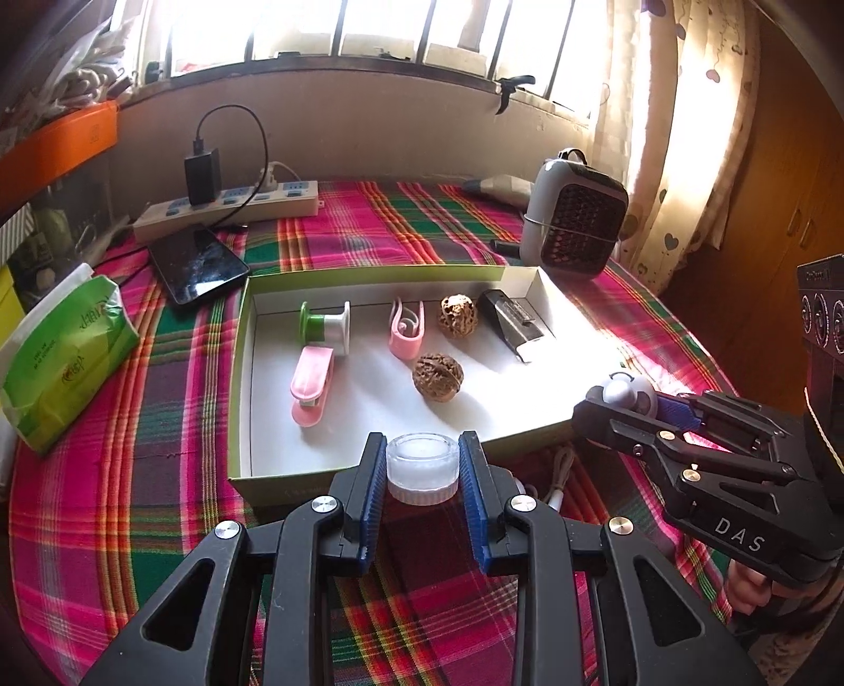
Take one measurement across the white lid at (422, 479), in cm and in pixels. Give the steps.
True span ≈ 2.7 cm
Edges: (422, 432), (422, 506)
Apparent span = 506 - 432 = 74 px
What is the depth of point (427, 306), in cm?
25.8
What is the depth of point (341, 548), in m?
0.067
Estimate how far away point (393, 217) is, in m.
0.386
